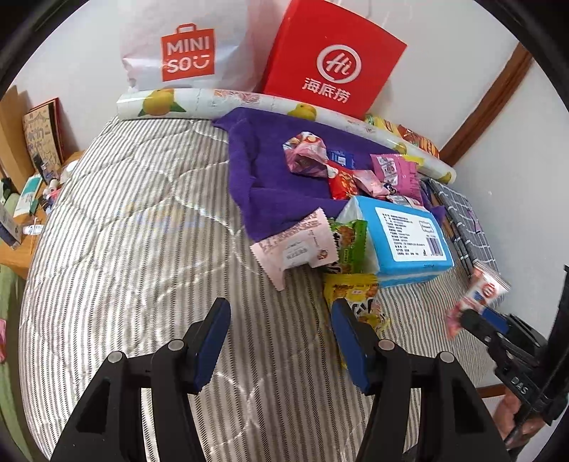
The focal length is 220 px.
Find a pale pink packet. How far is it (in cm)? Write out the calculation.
Location: (292, 245)
Endpoints: (263, 269), (331, 232)
Size in pixels = √((331 − 263)² + (269 − 232)²) = 77 px
Actual size ≈ 7.2 cm
Distance = focal length × actual size ÷ size in pixels = 220 × 7.2 ÷ 77 = 20.6 cm
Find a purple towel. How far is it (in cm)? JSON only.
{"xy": [256, 156], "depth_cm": 28.5}
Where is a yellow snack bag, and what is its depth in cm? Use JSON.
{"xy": [356, 295], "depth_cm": 16.5}
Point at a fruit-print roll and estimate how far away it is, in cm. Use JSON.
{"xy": [221, 101], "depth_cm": 28.3}
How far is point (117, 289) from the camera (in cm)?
15.2
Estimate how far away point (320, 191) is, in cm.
28.3
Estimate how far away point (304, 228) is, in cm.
19.9
